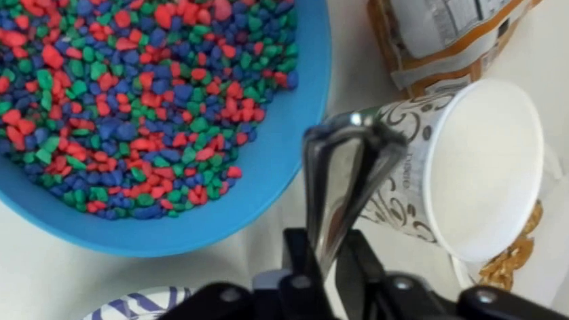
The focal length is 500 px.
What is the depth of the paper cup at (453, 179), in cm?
22.9
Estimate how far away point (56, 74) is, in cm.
22.1
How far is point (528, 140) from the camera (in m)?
0.254
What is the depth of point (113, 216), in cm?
22.5
